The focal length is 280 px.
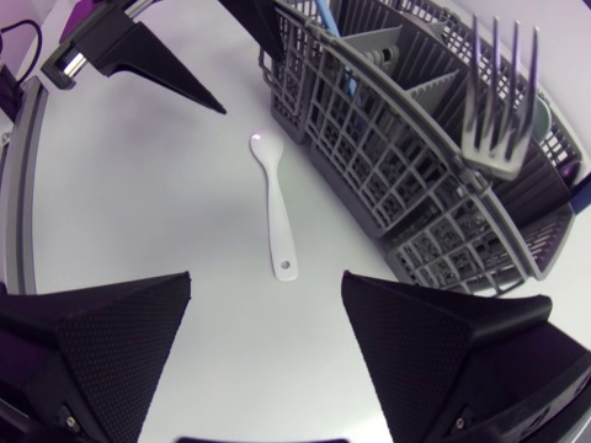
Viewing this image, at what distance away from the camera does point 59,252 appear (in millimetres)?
178

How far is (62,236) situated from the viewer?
0.599 feet

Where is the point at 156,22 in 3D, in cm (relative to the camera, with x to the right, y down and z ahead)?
(-20.0, -29.7, 30.2)

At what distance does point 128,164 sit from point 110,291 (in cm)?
19.5

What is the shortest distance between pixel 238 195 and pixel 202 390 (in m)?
0.149

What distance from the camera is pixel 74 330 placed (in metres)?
0.039

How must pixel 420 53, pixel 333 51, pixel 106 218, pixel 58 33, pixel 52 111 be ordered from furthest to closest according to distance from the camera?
pixel 58 33
pixel 52 111
pixel 106 218
pixel 420 53
pixel 333 51

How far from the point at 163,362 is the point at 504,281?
0.517 feet

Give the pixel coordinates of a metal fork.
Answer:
[494,154]

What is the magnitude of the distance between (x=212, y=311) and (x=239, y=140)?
0.143m

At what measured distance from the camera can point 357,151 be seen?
0.537 feet

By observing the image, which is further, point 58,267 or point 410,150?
point 58,267

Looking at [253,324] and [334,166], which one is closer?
[253,324]

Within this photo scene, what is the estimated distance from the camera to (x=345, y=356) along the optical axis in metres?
0.178

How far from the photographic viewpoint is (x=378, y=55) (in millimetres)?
162

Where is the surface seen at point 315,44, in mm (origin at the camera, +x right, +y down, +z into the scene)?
(13, -98, 134)

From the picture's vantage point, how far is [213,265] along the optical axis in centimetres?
19.2

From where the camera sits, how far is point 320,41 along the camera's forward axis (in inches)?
4.87
